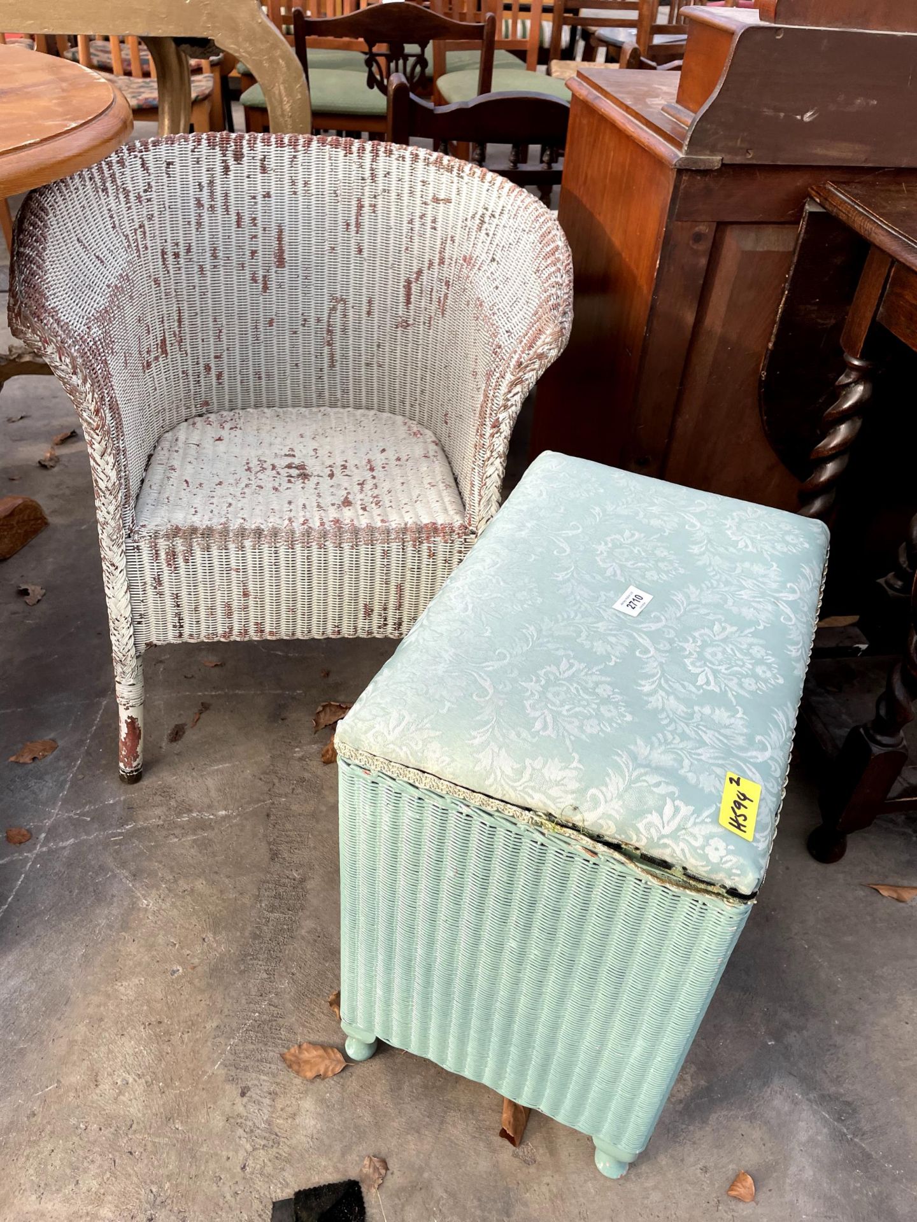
In reality, the green wicker linen box located at (x=576, y=791) is two feet wide.
From the viewpoint of this photo, the green wicker linen box located at (x=576, y=791) is four feet away.
The real-world distance between the green wicker linen box located at (x=576, y=791) and the wicker chair seat located at (x=286, y=522) is approximately two feet.
distance from the upholstered box lid located at (x=612, y=666) to the wooden dining chair located at (x=487, y=131) is roughly five feet
The estimated depth of the wooden dining chair located at (x=487, y=131) from the camera is eight feet.
